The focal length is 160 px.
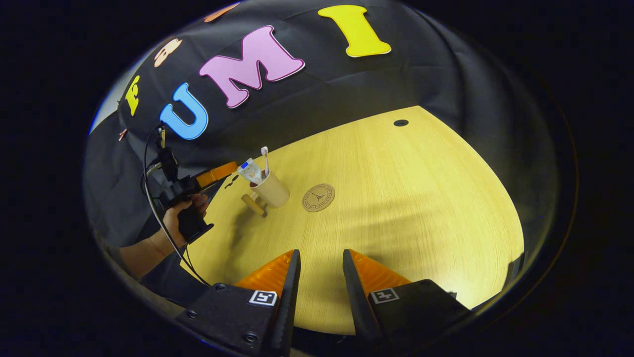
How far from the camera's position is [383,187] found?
322mm

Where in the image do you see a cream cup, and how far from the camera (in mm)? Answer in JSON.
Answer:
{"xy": [273, 191], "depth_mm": 422}

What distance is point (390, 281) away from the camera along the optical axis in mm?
83

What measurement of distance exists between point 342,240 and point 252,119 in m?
0.63

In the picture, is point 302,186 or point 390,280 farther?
point 302,186

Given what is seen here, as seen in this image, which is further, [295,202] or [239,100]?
[239,100]

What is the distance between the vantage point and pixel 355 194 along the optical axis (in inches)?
13.68

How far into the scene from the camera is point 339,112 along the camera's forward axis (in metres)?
0.58

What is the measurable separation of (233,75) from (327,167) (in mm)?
540

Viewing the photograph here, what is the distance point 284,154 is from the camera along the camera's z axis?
699mm

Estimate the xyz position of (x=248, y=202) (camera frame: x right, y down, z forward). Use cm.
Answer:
(-18.5, 6.0, 39.6)

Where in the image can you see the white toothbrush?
(265, 153)

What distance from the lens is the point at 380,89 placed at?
1.541ft

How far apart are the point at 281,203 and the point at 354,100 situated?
497 millimetres

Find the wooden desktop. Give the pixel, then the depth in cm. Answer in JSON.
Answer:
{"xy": [396, 198], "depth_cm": 28.4}

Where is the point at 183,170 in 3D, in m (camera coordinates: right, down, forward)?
(-0.906, -0.091, 0.787)

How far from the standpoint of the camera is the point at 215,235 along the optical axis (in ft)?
1.67

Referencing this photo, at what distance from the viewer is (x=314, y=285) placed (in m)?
0.23

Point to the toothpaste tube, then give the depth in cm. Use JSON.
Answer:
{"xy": [250, 171], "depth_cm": 37.9}

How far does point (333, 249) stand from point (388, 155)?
291 mm

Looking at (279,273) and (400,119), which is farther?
(400,119)

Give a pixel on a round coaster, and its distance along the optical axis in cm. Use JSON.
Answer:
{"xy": [318, 197], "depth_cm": 39.6}
